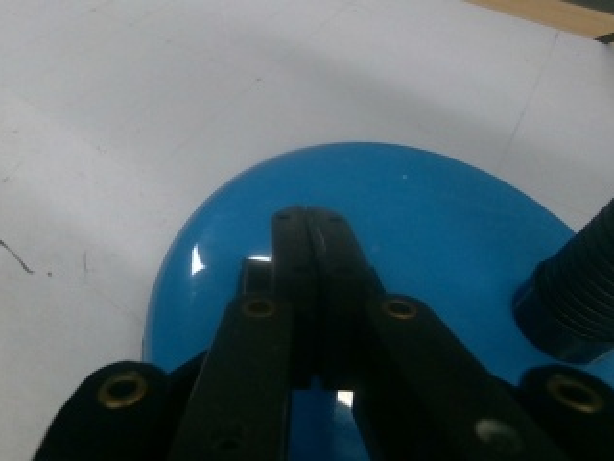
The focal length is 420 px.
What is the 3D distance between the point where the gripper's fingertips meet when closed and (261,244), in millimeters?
12

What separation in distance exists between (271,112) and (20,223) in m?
0.117

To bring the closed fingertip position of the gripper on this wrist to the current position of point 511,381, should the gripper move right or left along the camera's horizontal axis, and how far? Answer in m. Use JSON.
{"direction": "right", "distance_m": 0.049}

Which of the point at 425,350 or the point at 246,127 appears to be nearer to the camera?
the point at 425,350

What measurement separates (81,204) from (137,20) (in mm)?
143

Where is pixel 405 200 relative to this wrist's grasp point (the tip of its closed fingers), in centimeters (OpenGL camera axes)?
(3.2, 1.6, -2.3)

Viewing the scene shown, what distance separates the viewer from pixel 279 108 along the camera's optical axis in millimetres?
201

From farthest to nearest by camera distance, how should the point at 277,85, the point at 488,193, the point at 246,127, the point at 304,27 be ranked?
the point at 304,27 > the point at 277,85 > the point at 246,127 > the point at 488,193

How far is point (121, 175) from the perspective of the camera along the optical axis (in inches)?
6.48

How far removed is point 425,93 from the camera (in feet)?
0.721

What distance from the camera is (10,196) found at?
0.152m

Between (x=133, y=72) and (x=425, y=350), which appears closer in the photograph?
(x=425, y=350)

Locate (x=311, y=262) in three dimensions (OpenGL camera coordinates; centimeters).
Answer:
(0.1, -0.6, -8.3)

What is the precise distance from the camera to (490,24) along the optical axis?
273mm

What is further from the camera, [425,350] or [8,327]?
[8,327]

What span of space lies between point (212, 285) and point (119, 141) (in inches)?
3.98

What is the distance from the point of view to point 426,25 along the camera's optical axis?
0.865 feet

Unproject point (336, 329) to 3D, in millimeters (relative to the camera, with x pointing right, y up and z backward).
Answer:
(5, -18, -75)

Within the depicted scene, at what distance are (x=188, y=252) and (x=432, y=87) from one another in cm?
16.6

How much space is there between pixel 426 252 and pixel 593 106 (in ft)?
0.547

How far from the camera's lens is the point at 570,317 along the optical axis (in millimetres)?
101

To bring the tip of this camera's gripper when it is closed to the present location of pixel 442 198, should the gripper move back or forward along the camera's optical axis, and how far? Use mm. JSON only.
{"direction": "forward", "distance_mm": 25}

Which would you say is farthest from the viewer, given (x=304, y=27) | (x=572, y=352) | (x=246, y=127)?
(x=304, y=27)

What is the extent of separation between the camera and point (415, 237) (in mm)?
127

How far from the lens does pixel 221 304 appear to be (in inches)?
4.20

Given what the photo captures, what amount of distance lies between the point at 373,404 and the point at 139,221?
0.116 m

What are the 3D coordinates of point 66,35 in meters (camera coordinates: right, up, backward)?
(-0.135, 0.109, -0.222)
